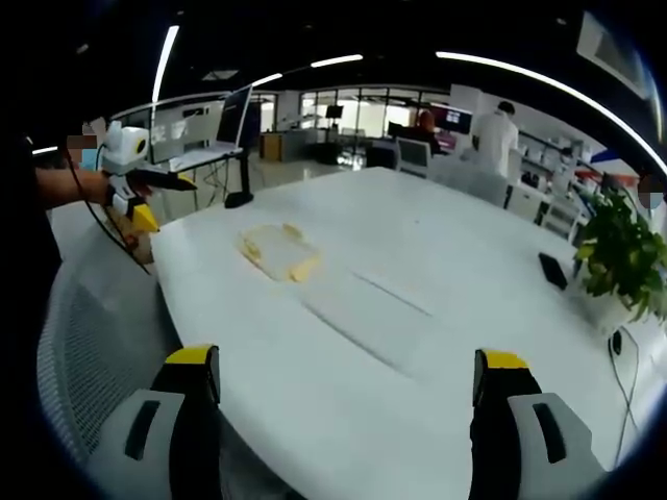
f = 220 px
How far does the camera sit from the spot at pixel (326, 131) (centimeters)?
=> ~497cm
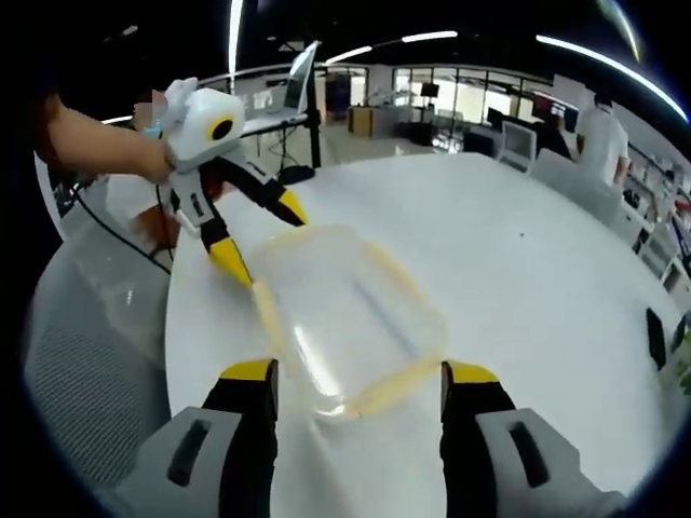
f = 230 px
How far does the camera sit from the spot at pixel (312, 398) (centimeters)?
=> ~17cm
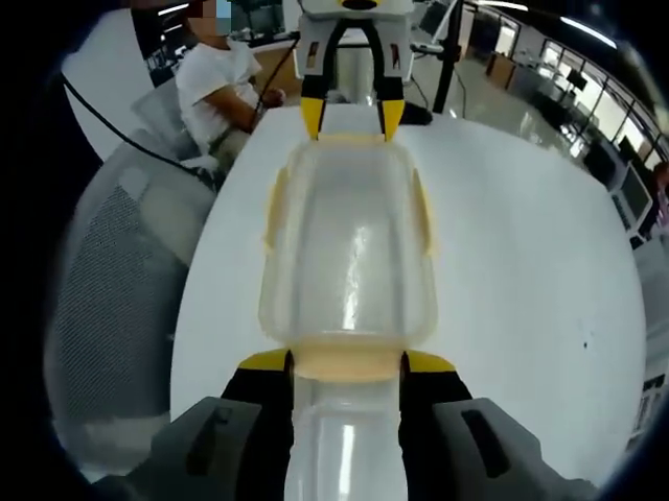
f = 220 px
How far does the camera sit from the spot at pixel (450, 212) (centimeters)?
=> ~26cm
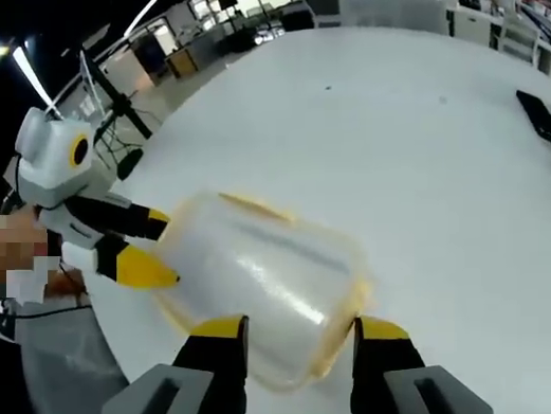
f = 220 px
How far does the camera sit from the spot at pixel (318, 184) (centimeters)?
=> ~25cm
